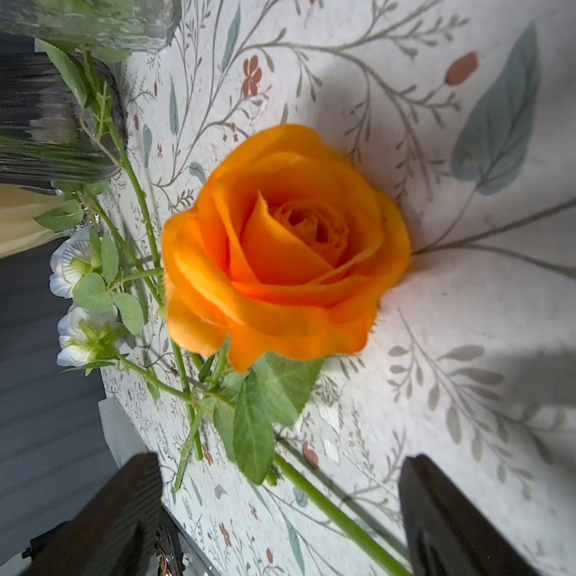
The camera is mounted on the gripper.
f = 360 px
Advance the TCP 1 cm along its approach direction: would it remain short of the orange rose at (285, 255)?
yep
How big is the gap between the gripper tips and the green stem at (393, 568)? I need it in cm. Reply in plain English.
It measures 8.4 cm.
Give the two-axis move, ignoring depth, that centers the gripper on the orange rose at (285, 255). I need it in cm. Reply in plain English.
The offset is 0.0 cm left and 4.7 cm up.
